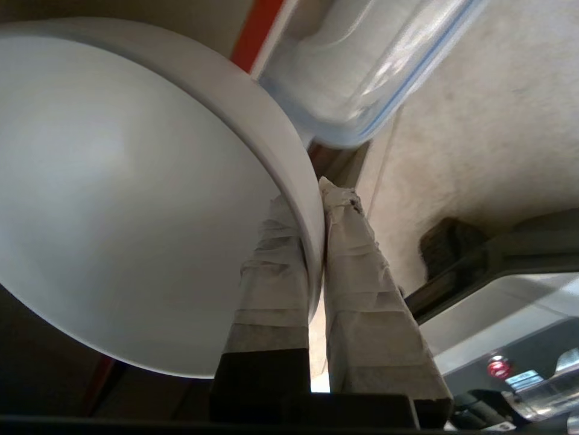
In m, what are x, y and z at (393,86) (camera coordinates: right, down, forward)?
(0.087, -0.109, 0.330)

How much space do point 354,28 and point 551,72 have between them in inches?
14.76

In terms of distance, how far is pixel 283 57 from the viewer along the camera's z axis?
35.9cm

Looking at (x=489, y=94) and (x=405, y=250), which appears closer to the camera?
(x=489, y=94)

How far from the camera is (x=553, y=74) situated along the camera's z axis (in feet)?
1.77

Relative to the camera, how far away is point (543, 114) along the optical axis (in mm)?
572

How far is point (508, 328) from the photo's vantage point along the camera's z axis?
0.51m

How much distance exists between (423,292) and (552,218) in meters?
0.22

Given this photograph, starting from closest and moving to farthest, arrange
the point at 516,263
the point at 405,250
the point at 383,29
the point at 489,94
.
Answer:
the point at 383,29
the point at 516,263
the point at 489,94
the point at 405,250

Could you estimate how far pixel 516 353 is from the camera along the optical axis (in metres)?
0.53

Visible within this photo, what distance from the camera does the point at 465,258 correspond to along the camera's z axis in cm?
54.9

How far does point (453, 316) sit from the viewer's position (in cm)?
52.7

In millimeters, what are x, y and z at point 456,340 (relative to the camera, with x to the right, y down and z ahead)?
(235, 173, 550)

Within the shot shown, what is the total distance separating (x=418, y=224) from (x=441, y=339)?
24.4cm

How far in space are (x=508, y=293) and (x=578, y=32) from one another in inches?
13.71

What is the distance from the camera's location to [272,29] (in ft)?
0.46

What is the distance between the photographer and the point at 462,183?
669mm

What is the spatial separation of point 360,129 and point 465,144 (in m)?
0.35

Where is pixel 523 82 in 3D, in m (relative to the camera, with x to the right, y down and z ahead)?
(0.331, -0.191, 0.558)

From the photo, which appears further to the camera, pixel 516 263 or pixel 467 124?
pixel 467 124

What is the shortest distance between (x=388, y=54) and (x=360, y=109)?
1.92 inches

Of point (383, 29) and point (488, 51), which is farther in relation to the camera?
point (488, 51)

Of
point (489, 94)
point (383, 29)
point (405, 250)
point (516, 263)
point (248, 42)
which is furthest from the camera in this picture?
point (405, 250)
